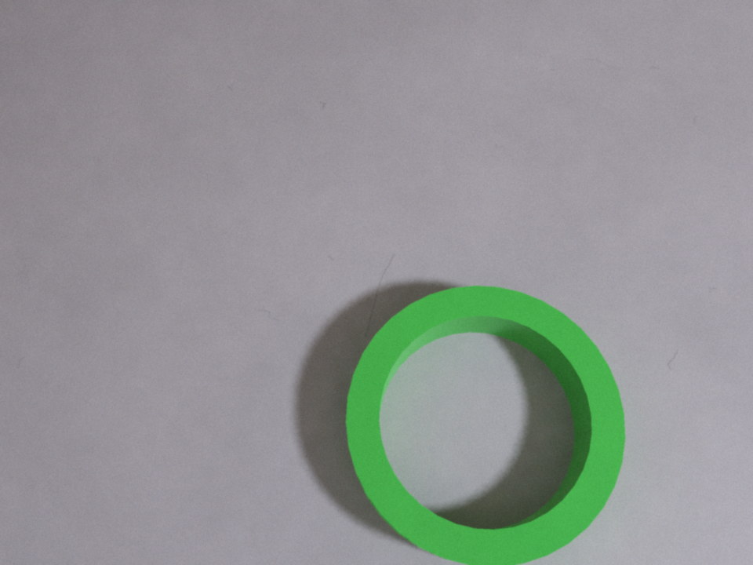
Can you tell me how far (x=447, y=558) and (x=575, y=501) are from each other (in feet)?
0.159

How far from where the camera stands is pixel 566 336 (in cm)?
27.3

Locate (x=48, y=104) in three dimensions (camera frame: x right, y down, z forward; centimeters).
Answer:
(-14.8, -8.0, 33.2)

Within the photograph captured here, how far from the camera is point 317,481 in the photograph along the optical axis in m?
0.279

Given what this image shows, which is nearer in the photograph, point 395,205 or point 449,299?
point 449,299

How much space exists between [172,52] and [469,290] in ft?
0.593

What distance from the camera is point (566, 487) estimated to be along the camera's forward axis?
266mm

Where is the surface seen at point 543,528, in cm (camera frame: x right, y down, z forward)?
(5.7, 8.4, 25.1)

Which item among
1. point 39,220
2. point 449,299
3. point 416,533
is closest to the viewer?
point 416,533

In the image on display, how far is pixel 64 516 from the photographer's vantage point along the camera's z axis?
0.274m

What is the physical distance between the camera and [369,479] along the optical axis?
0.256 m

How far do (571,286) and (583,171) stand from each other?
0.177ft

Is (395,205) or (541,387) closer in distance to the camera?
(541,387)

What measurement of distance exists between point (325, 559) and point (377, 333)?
0.279ft

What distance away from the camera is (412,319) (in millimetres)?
275

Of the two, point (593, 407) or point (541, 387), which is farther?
point (541, 387)

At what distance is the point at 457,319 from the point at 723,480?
11.9 cm

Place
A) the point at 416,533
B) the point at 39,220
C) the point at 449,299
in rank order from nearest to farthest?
the point at 416,533
the point at 449,299
the point at 39,220

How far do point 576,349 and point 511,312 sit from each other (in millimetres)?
27

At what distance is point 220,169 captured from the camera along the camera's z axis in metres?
0.322

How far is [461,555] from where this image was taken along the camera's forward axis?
0.814ft

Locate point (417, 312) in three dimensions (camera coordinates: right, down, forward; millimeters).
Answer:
(15, 11, 276)

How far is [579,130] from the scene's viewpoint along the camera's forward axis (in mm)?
329
